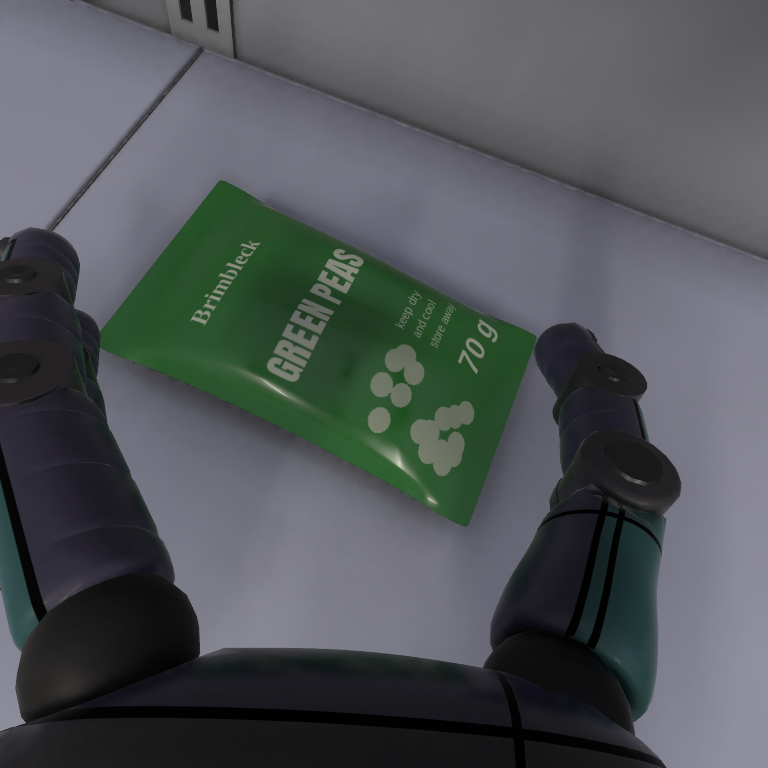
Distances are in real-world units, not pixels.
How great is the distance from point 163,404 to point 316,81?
182 mm

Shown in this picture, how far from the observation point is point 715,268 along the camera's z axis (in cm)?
24.4

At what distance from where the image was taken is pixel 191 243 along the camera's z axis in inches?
6.51

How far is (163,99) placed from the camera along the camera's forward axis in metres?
0.219

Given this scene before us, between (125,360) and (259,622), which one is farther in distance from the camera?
(125,360)

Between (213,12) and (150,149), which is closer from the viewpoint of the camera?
(150,149)

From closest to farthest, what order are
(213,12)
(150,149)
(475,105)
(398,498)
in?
(398,498) < (150,149) < (475,105) < (213,12)

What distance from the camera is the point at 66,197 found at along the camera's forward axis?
186 mm

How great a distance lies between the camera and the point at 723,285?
240mm

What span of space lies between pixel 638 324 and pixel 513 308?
0.198 feet

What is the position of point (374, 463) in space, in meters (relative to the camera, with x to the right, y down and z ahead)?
(-0.003, 0.024, 0.147)

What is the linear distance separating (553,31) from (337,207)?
0.368ft

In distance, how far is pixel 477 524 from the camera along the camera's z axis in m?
0.163

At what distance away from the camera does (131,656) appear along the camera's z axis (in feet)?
0.112

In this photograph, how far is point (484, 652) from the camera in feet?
0.482

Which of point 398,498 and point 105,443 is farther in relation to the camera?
point 398,498

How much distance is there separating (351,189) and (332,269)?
0.269 ft

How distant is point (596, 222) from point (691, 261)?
2.06 inches

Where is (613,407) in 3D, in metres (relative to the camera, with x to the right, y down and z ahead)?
(0.036, 0.004, 0.075)

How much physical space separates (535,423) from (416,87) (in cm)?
16.9

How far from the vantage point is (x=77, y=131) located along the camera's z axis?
201 millimetres

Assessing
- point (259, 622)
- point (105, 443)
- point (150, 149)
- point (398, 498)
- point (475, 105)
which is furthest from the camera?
point (475, 105)

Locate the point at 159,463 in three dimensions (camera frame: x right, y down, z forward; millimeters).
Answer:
(-71, 25, 152)
